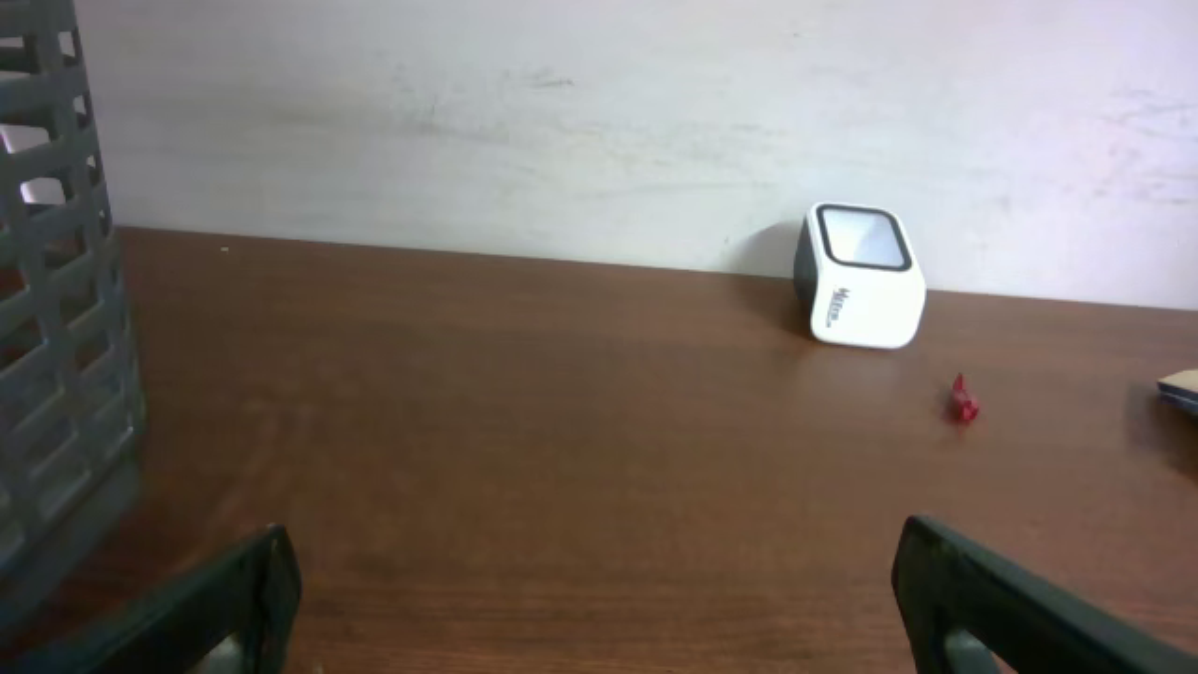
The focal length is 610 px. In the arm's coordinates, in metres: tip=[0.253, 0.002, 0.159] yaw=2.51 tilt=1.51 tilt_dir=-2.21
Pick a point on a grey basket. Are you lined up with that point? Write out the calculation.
Grey basket: pixel (72, 410)
Where the gripper would land if lowered straight down: below the picture
Offset right in the picture: about -0.215 m
Offset up in the picture: about 0.139 m
Picture right, in the arm's axes = (cos(yaw), sin(yaw)) = (cos(2.51), sin(2.51)) = (-0.807, 0.590)
Picture up, in the arm's axes = (-sin(yaw), cos(yaw)) = (-0.590, -0.807)
Move = offset right * picture right + offset up * picture up = -0.215 * (-0.807, 0.590) + 0.139 * (-0.590, -0.807) = (0.091, -0.239) m
Target = tip + move = (0.253, 0.002) + (0.091, -0.239) = (0.344, -0.237) m
Distance to move = sqrt(0.091^2 + (-0.239)^2) = 0.256 m
Lined up (within 0.02 m)? 0.256 >= 0.02, so no
